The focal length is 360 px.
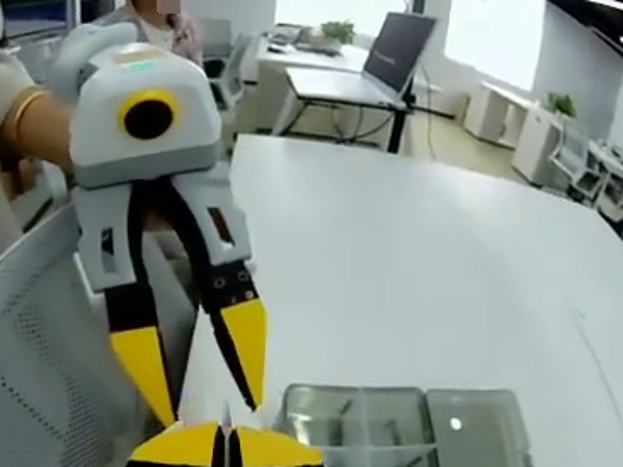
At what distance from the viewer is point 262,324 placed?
0.538 ft

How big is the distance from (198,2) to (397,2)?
252.9 centimetres

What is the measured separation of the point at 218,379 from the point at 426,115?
4966 mm

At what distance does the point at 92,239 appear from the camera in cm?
14.9

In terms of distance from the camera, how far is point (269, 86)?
9.113 feet

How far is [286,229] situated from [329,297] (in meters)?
0.134

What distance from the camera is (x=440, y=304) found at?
42.8 centimetres

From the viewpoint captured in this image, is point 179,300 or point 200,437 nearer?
point 200,437

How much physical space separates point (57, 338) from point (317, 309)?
0.261 m

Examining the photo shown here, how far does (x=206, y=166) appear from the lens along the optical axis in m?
0.189

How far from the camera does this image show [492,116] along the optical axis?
402.0cm

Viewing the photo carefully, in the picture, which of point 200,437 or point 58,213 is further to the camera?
point 58,213

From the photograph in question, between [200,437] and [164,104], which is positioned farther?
[164,104]

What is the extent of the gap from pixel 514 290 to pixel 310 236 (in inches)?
12.90

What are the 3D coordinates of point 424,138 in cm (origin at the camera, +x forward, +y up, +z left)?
(362.0, 99.7, -123.3)

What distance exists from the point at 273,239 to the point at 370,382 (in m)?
0.230

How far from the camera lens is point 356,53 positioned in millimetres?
3081

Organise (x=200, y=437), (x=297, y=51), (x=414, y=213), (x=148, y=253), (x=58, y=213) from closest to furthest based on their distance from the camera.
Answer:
(x=200, y=437)
(x=58, y=213)
(x=148, y=253)
(x=414, y=213)
(x=297, y=51)

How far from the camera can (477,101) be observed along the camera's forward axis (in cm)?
414.2

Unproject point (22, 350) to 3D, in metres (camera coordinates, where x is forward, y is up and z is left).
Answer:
(0.165, -0.073, 0.179)

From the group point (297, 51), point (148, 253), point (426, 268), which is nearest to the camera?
point (148, 253)

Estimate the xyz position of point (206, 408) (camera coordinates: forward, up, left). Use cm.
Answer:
(26.3, -14.5, 8.2)

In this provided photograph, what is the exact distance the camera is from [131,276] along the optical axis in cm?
14.8
